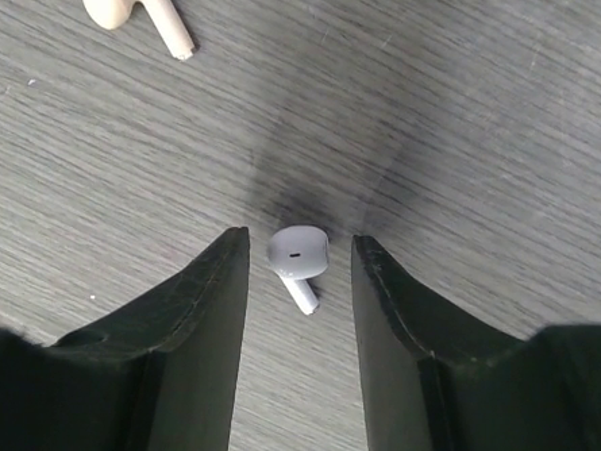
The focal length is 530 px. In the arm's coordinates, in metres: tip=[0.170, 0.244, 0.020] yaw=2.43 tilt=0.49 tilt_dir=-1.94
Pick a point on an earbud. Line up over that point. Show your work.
Earbud: pixel (297, 253)
Going straight down, the gripper lands at: (297, 249)
Offset right in the image ≈ 0.000 m
Offset up in the image ≈ 0.000 m
Image right, in the arm's axes = (cos(yaw), sin(yaw)) = (cos(2.43), sin(2.43)) = (-0.757, 0.653)
Image up, in the arm's axes = (-sin(yaw), cos(yaw)) = (-0.653, -0.757)
Move = offset right × image right + offset up × image up = 0.000 × (-0.757, 0.653) + 0.000 × (-0.653, -0.757) = (0.000, 0.000) m
New position = tip + move = (0.170, 0.244) + (0.000, 0.000) = (0.170, 0.244) m
Length of the move = √(0.000² + 0.000²) = 0.000 m
Lined up already (within 0.02 m)? 0.000 < 0.02, so yes
